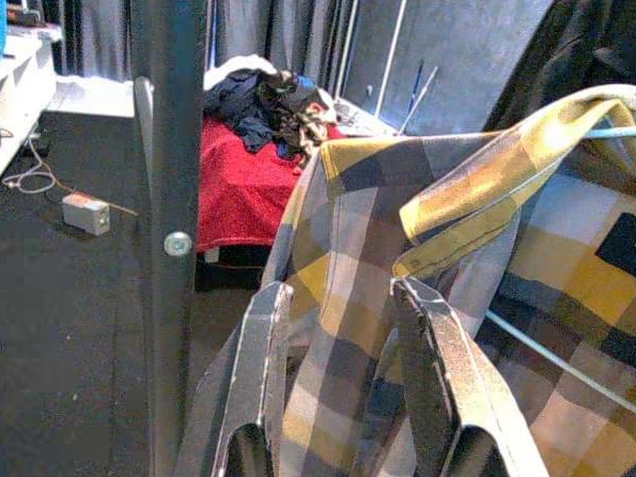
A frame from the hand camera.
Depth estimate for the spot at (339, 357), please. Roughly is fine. 0.36 m
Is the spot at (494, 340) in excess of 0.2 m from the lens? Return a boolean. true
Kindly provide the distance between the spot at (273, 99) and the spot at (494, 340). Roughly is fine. 1.33 m
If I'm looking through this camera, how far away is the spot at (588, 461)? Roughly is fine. 0.30 m
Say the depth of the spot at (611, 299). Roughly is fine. 0.28 m
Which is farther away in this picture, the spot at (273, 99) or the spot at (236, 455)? the spot at (273, 99)
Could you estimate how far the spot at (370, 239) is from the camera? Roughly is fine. 0.33 m
